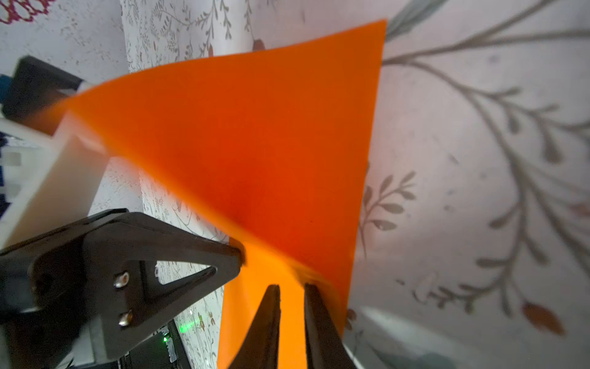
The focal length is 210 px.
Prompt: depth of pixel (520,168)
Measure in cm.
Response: 4.4

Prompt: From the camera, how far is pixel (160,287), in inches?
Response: 5.6

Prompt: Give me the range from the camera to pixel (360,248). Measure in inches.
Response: 3.0

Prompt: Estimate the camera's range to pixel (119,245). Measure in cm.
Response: 10.7

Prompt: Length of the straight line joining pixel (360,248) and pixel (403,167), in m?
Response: 0.031

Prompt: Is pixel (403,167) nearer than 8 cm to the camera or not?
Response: Yes

